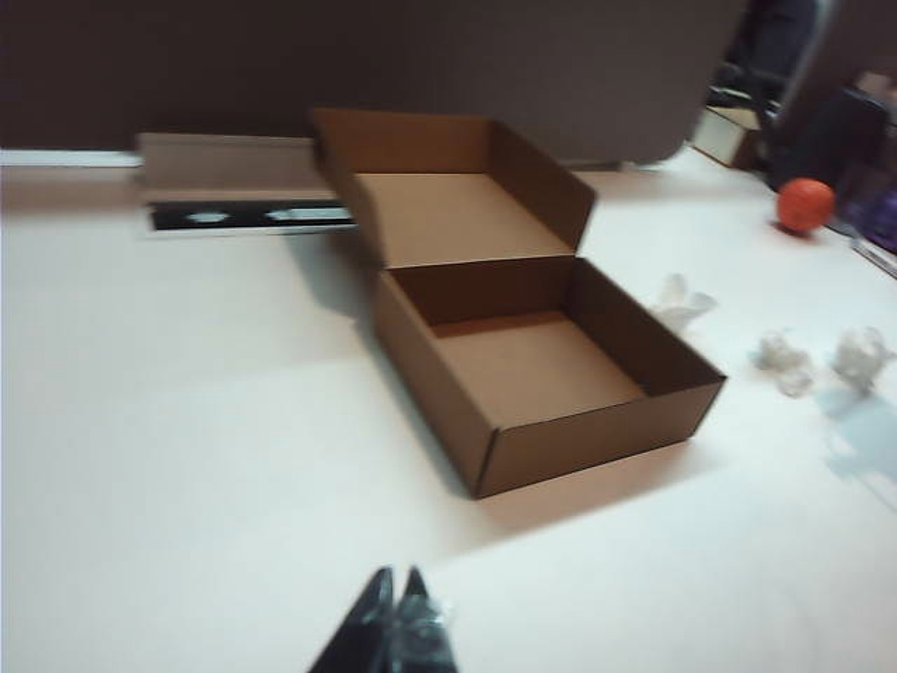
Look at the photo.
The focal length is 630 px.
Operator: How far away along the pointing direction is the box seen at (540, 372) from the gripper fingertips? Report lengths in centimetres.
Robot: 38.8 centimetres
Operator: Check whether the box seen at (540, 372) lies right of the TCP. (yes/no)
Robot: yes
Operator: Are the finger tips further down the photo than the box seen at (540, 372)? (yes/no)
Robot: yes
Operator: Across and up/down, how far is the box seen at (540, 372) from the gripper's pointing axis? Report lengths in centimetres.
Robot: 7.2 centimetres to the right, 20.4 centimetres down
